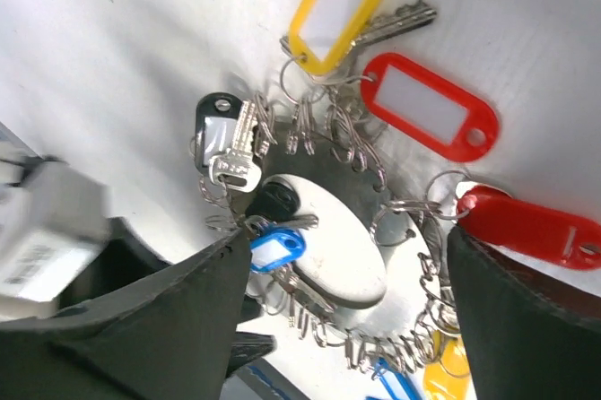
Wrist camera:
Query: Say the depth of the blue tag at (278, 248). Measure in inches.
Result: ~8.6 in
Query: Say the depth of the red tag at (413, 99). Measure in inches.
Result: ~5.0 in
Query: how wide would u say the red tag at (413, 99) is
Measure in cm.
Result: ~2.2 cm
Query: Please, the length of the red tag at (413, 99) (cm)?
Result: ~4.9 cm
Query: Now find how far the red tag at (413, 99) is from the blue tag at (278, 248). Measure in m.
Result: ~0.128 m
